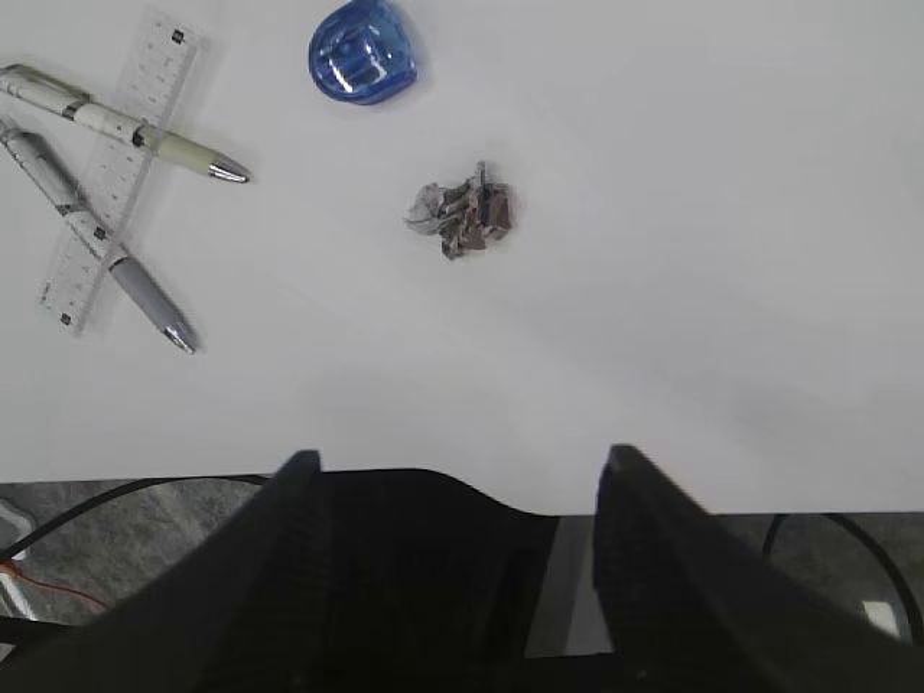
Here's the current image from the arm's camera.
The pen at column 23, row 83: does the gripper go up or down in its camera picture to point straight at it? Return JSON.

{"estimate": "up"}

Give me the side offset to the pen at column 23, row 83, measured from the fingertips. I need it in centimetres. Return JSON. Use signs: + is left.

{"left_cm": 20.0}

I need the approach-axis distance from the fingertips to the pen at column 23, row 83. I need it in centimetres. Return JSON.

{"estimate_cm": 25.9}

